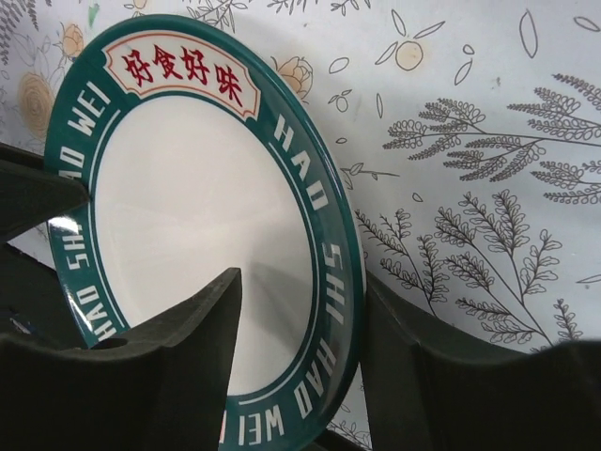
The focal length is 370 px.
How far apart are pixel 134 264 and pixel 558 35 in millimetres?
215

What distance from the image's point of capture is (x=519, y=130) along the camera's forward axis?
0.375 feet

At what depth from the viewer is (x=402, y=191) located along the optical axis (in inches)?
5.36

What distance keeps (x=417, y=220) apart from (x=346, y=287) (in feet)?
0.12

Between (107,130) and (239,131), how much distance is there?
85 mm

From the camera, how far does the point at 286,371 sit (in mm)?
164

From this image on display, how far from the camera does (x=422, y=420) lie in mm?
65

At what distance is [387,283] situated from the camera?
14.7cm

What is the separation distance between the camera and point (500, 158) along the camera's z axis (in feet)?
0.39

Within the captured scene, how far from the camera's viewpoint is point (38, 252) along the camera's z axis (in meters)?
0.27

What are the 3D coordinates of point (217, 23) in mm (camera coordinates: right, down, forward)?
(-36, -88, 156)

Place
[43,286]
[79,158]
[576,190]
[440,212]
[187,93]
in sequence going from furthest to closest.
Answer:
[43,286] → [79,158] → [187,93] → [440,212] → [576,190]

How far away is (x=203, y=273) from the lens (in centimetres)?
18.7

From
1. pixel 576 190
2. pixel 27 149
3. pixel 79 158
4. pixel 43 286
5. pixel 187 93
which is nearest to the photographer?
pixel 576 190

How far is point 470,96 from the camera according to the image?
0.12 metres

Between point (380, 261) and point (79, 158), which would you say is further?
point (79, 158)

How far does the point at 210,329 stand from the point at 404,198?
83 millimetres

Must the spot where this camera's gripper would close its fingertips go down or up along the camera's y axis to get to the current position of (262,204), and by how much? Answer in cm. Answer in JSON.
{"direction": "up", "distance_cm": 3.0}

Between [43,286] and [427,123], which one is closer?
[427,123]

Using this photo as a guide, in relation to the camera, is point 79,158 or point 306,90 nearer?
point 306,90

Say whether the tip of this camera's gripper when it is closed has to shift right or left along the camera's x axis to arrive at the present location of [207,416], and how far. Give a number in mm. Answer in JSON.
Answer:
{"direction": "left", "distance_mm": 22}

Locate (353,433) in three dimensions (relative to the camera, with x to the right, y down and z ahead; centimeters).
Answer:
(2.5, 9.6, 17.3)

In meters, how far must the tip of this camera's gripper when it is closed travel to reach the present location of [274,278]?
0.02

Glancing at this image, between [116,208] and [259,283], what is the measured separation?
0.328 ft

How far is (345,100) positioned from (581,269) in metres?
0.10

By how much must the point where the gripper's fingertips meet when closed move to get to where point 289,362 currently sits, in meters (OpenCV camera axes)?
(-0.004, 0.040, 0.014)

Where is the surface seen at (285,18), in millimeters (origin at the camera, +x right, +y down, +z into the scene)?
(-6, -81, 141)
